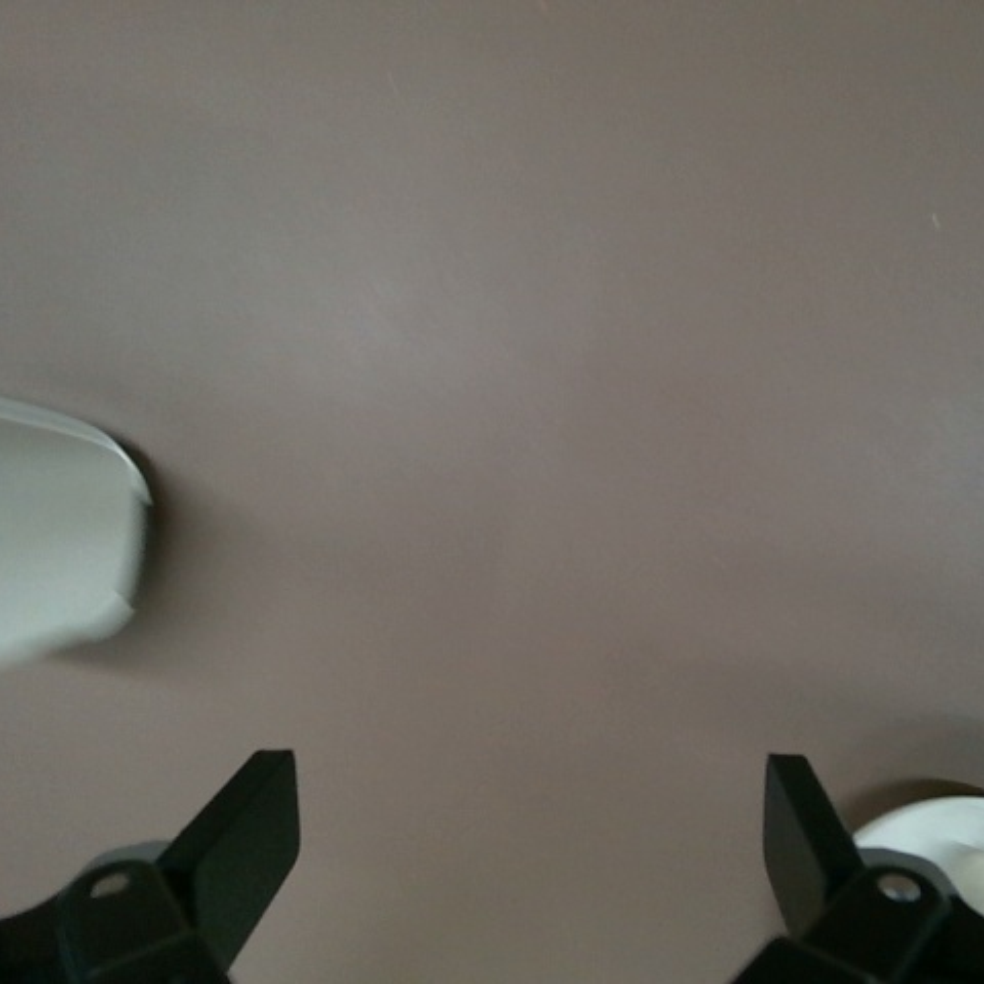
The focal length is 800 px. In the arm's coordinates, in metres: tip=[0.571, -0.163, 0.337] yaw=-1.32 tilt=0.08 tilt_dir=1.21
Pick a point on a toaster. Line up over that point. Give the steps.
Toaster: pixel (21, 534)
Spot straight below the gripper: (602, 576)
Offset right in the picture: about -0.306 m
Offset up in the picture: about 0.041 m
Picture right, in the arm's axes = (cos(yaw), sin(yaw)) = (cos(-1.32), sin(-1.32)) = (0.248, -0.969)
Picture up, in the arm's axes = (-sin(yaw), cos(yaw)) = (0.969, 0.248)
Move = offset right * picture right + offset up * picture up = -0.306 * (0.248, -0.969) + 0.041 * (0.969, 0.248) = (-0.036, 0.307) m
Goal = tip + move = (0.571, -0.163) + (-0.036, 0.307) = (0.535, 0.144) m
Length of the move = sqrt((-0.036)^2 + 0.307^2) = 0.309 m
Lined up before moving (within 0.02 m)? 0.309 >= 0.02, so no
